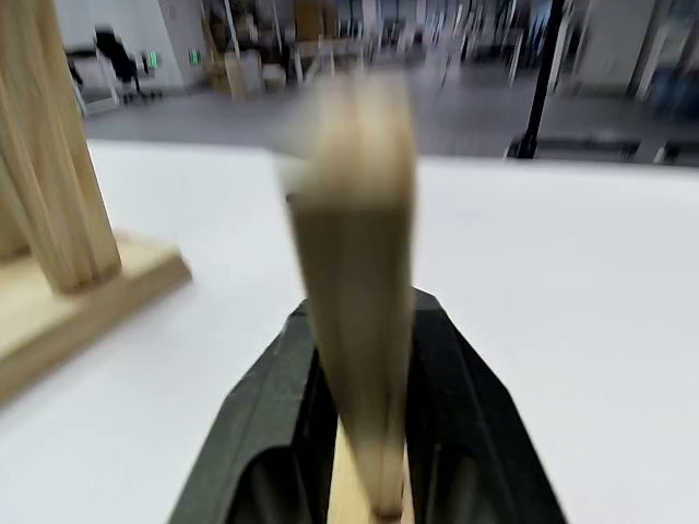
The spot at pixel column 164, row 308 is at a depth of 21.9 centimetres.
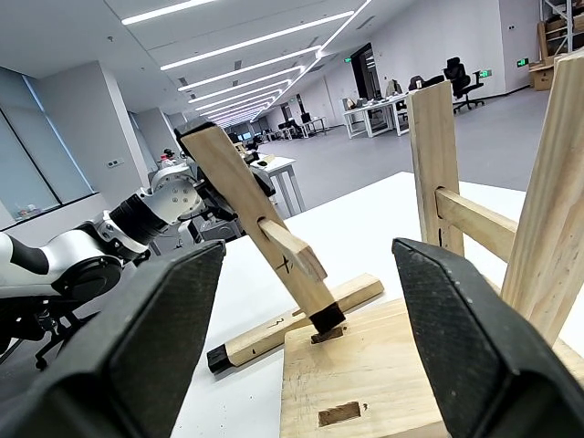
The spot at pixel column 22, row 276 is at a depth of 30.0 centimetres.
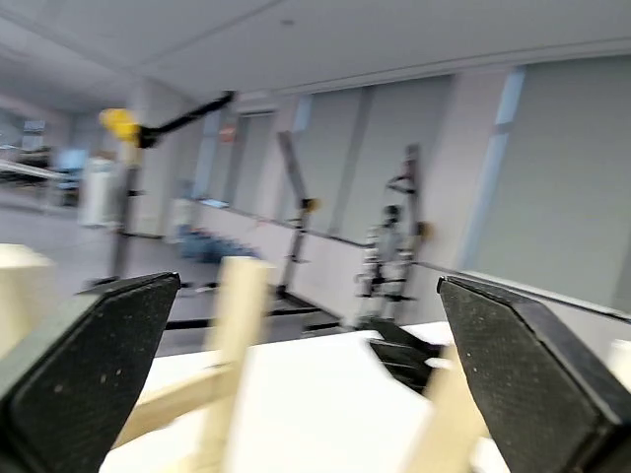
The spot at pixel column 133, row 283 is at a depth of 7.6 centimetres.
